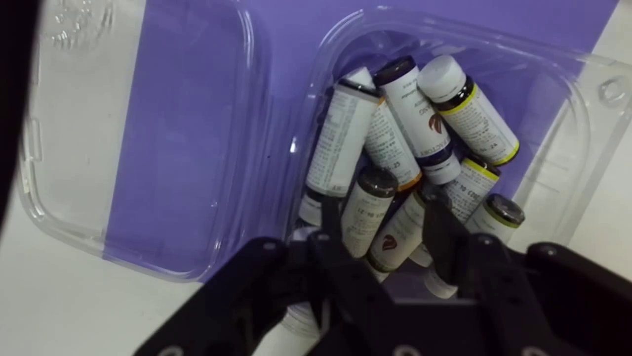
Depth estimate for the tub seen at column 536, row 93, please. Roughly is fine.
23 centimeters.
Which has more distance from the camera: pixel column 531, row 176 or pixel column 277, row 283?
Pixel column 531, row 176.
So how far away from us is pixel column 609, row 43 in this picture? Roughly is fine.
22 centimeters.
how much deeper in the frame is pixel column 397, row 243 than pixel column 426, row 245
Roughly is fine.
6 centimeters.
Where along the depth axis is pixel column 249, row 233, counting from the camera? Roughly is fine.
25 centimeters.
